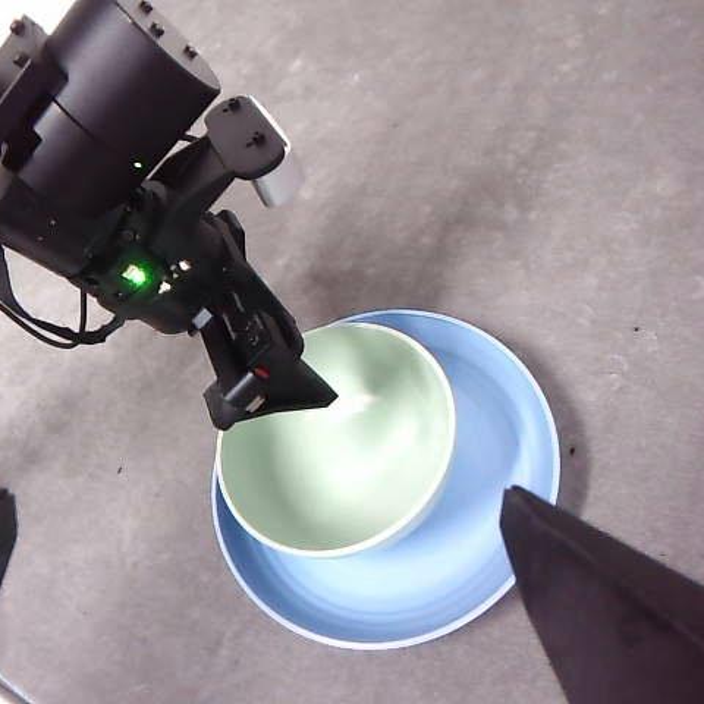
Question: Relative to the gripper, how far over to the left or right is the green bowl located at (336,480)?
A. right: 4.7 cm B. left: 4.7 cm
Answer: A. right: 4.7 cm

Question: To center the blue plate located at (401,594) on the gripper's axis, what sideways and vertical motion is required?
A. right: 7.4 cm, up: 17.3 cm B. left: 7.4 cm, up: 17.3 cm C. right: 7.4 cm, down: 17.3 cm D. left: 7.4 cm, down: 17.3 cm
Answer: C. right: 7.4 cm, down: 17.3 cm

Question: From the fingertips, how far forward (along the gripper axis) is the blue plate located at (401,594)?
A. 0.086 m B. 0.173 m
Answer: B. 0.173 m

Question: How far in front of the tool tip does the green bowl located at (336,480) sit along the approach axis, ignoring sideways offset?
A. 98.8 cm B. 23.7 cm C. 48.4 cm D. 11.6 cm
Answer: B. 23.7 cm

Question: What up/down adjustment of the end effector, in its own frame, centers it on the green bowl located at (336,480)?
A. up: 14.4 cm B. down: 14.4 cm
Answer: B. down: 14.4 cm

